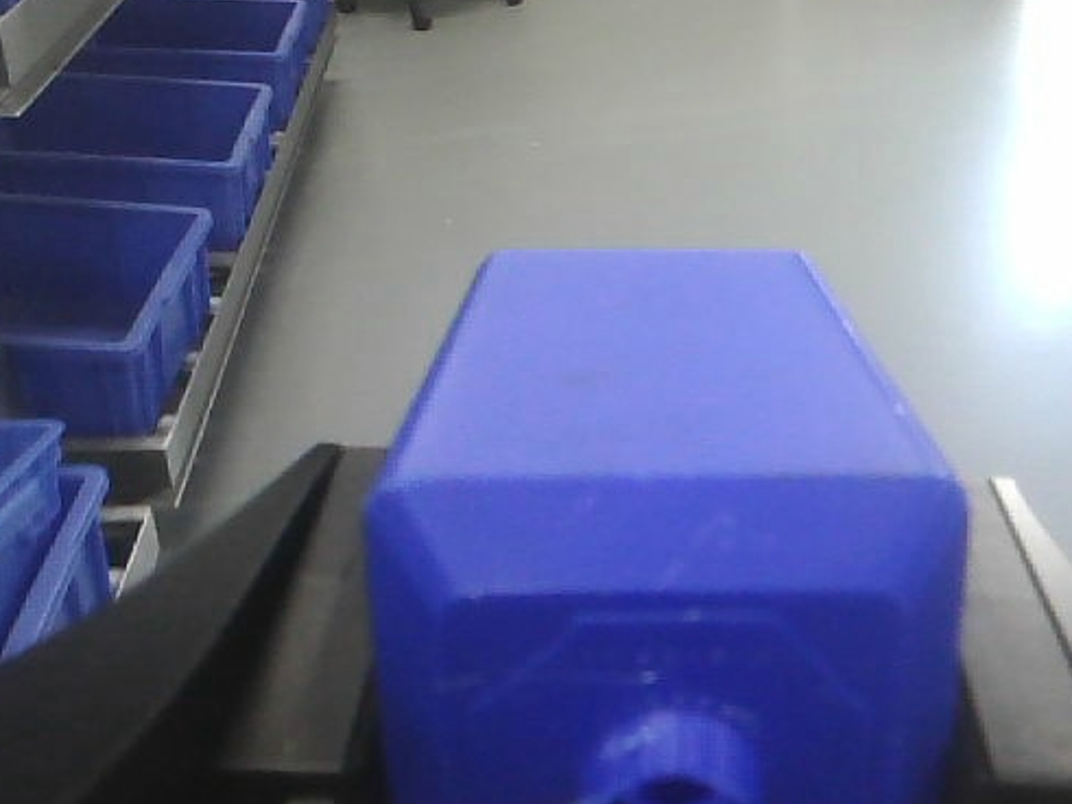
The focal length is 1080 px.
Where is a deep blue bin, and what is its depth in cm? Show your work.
Location: (669, 523)
Edges: (370, 564), (963, 564)
Size in pixels = 963 − 370 = 593 px
Real size ≈ 4.4 cm
Distance from the camera = focal length × real size / size in pixels = 1080 × 4.4 / 593 = 8.0 cm
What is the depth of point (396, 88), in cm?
298.2
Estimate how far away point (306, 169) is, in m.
2.590
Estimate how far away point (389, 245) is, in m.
2.236
